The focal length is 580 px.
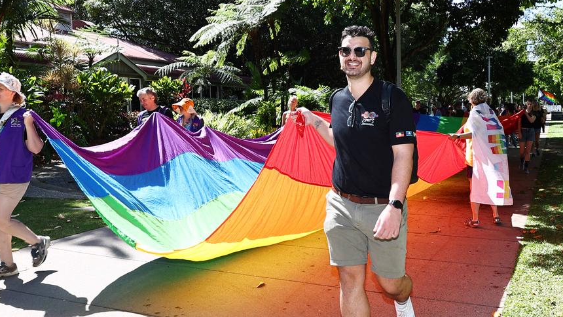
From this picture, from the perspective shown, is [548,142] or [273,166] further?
[548,142]

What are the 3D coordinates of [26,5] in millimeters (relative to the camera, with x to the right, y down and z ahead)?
(-5672, -3398, 12870)

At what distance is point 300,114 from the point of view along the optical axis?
3.71 metres

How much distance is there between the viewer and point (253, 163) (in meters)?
6.20

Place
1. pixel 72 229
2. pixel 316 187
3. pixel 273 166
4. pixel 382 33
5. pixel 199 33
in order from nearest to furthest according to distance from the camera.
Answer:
pixel 273 166, pixel 316 187, pixel 72 229, pixel 382 33, pixel 199 33

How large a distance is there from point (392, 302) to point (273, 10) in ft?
54.4

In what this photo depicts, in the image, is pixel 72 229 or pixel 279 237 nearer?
pixel 279 237

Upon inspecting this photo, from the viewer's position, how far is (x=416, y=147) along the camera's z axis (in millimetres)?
3395

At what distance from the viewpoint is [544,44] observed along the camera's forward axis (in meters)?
42.8

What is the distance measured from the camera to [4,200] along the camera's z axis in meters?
4.99

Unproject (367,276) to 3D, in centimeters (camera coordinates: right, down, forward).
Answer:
(81, 112, 553)

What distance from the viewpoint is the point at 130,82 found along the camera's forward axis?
2845 centimetres

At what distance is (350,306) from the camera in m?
3.37

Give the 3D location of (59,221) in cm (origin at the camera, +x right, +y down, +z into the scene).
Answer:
(-314, 88, 807)

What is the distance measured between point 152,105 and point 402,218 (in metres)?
4.49

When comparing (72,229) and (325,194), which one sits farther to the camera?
(72,229)

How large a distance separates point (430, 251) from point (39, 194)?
7443 millimetres

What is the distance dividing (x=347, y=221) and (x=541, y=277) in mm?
2957

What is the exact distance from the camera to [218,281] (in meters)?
5.25

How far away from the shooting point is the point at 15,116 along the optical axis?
4.98m

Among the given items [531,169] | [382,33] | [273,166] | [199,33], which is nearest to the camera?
[273,166]

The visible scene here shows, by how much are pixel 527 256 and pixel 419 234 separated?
1.43m

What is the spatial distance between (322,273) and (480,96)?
11.8ft
